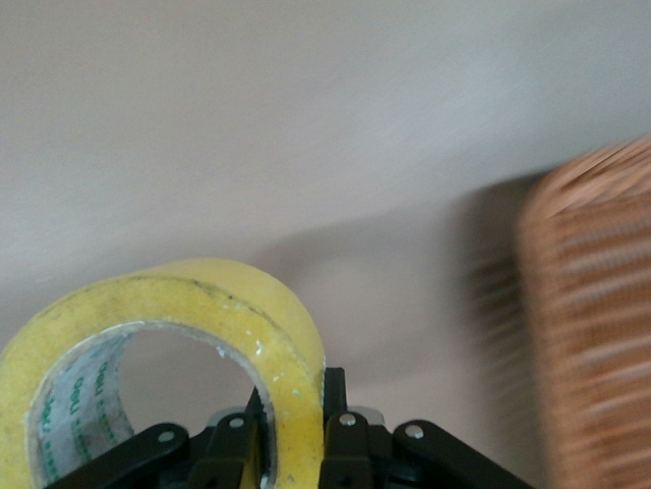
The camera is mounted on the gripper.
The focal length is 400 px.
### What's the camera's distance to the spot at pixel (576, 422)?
20.9 cm.

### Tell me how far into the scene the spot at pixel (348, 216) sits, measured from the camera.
24.1 cm.

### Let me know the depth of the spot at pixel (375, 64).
23.1 cm.

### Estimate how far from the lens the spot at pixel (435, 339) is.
25.2 cm.

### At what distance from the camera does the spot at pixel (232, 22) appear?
22.2 cm.

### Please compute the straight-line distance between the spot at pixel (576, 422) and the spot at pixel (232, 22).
29.1 cm.

